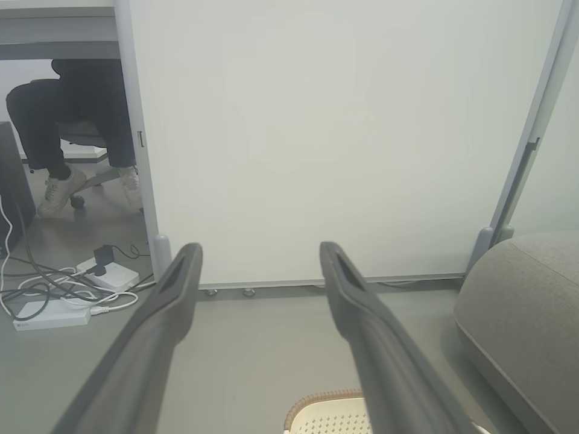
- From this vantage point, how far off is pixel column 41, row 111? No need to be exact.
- 44 inches
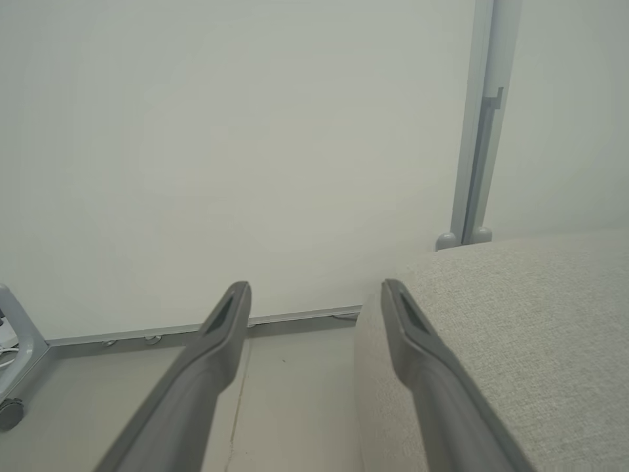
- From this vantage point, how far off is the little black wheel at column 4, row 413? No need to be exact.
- 23 inches
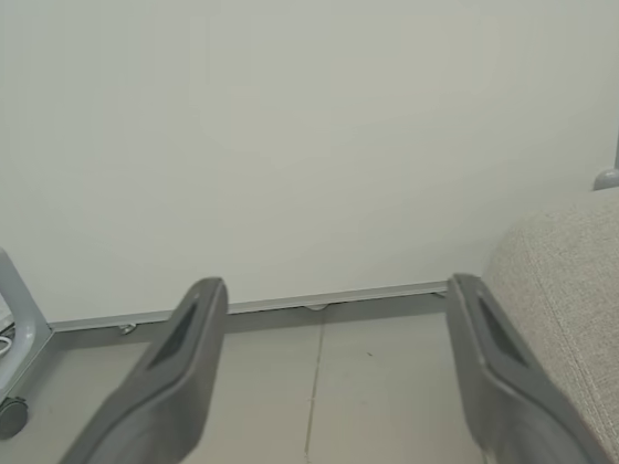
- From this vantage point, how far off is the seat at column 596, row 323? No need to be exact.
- 14 inches
